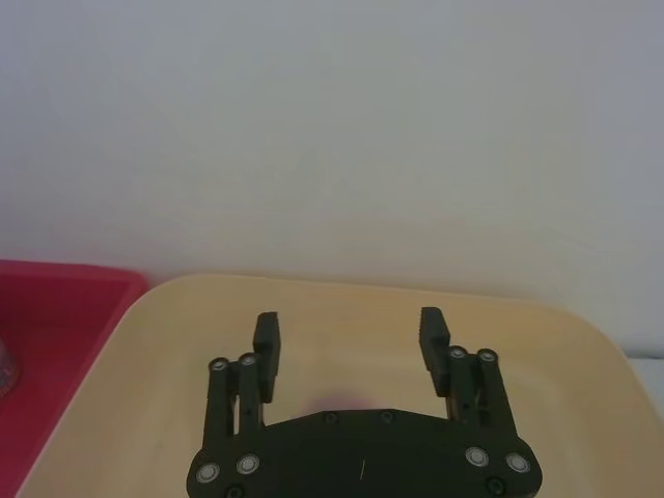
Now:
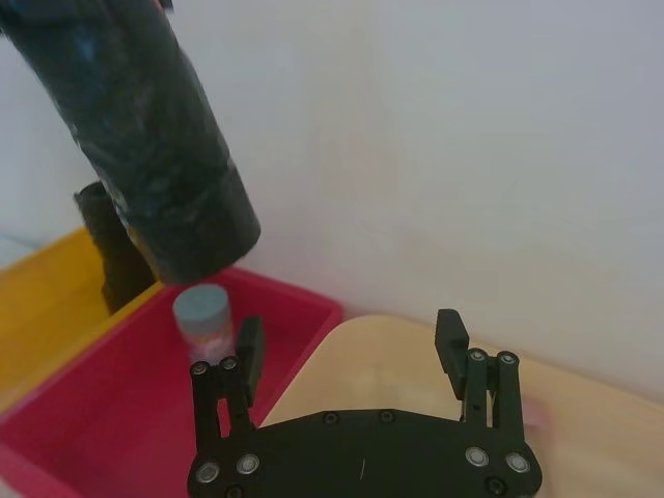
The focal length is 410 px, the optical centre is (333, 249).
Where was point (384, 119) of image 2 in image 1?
[113, 20]
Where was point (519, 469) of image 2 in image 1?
on the gripper
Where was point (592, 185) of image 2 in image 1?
[374, 81]
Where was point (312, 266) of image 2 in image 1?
[90, 233]
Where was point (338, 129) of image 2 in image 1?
[53, 39]
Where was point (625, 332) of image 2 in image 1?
[431, 234]
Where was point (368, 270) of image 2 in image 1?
[160, 224]
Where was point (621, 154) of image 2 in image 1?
[395, 40]
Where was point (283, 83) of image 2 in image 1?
out of view
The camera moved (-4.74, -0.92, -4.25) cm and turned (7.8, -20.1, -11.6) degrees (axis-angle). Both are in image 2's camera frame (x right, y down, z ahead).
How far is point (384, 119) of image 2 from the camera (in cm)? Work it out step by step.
Same point in image 1: (113, 20)
Lens distortion: small
With the camera's turn undone = (113, 20) rotated by (-7.8, 20.1, 11.6) degrees = (318, 86)
Shift in x = 318 - 384 = -66 px
Pixels from centre = 318 - 333 = -15 px
Depth = (focal length * move right - pixels from centre * move ahead) / shift = (410 * (-4.74) - (-15) * (-4.25)) / (-66) = (-1943.4 - 63.75) / (-66) = -2007.15 / (-66) = 30.4 cm
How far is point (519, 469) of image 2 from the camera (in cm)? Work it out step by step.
Same point in image 1: it moves with the camera, so can't triangulate
Estimated depth ≈ 10.0 cm
